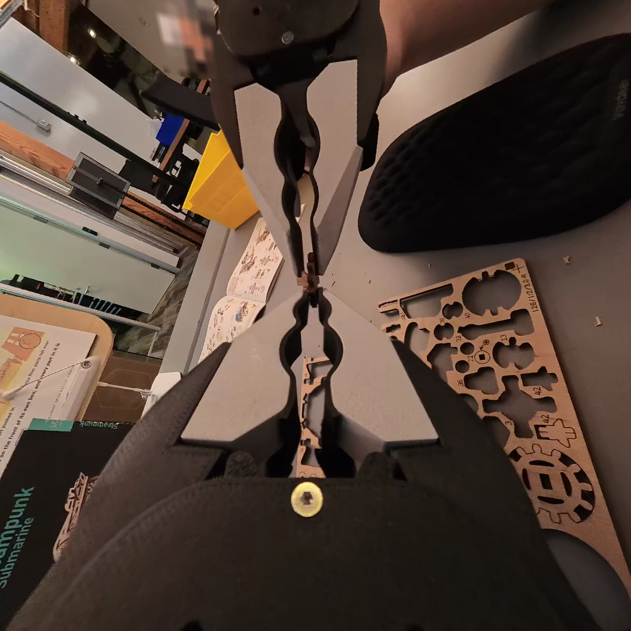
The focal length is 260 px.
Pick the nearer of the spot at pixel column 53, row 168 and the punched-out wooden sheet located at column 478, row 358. the punched-out wooden sheet located at column 478, row 358
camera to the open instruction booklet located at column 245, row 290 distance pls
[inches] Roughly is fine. 16 inches
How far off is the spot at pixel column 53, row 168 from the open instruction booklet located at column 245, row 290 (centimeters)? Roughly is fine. 299 centimeters
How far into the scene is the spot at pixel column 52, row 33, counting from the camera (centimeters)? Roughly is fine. 474 centimeters
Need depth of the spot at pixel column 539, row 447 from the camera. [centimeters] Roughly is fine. 12 centimeters
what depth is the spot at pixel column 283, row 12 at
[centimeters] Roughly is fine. 13 centimeters
